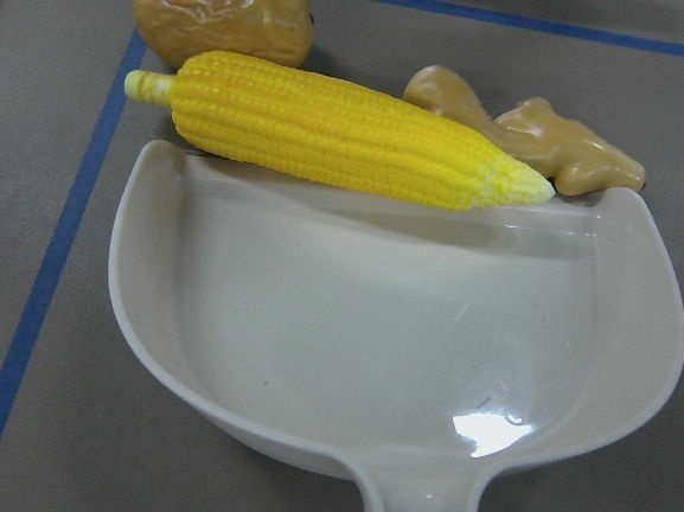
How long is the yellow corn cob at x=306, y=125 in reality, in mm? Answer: About 201 millimeters.
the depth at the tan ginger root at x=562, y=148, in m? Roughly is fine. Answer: About 0.28 meters.
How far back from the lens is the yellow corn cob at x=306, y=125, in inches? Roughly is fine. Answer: About 9 inches.
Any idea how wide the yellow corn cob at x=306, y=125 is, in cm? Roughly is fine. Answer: About 5 centimeters.
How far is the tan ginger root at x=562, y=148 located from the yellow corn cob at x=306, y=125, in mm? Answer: About 129 millimeters.
